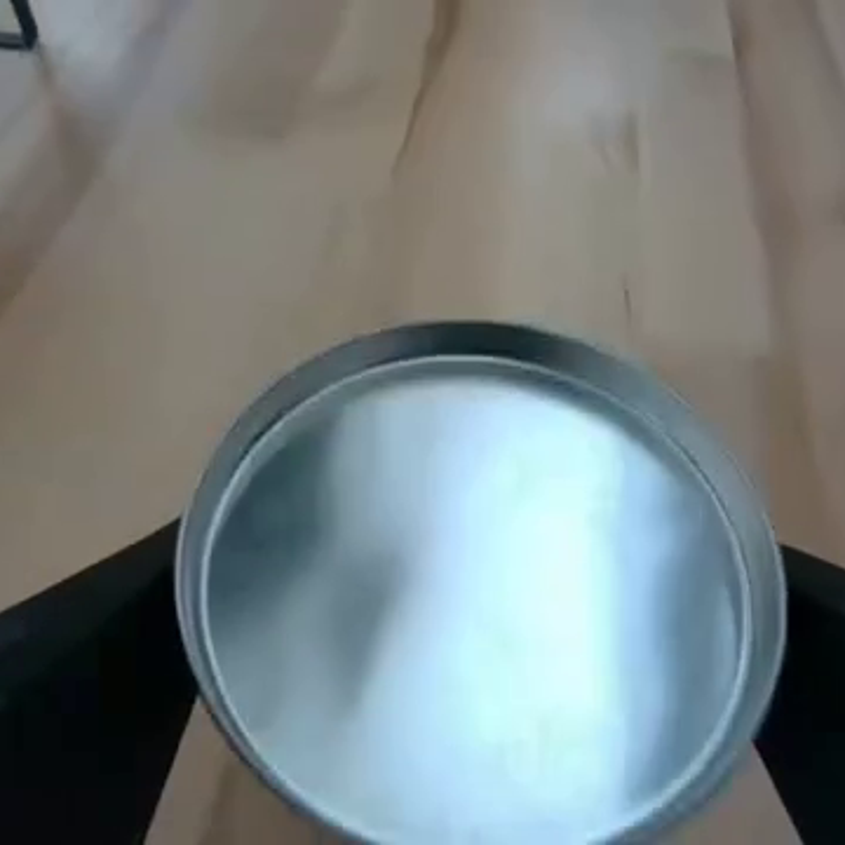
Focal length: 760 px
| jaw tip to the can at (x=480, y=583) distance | 0.019 metres |
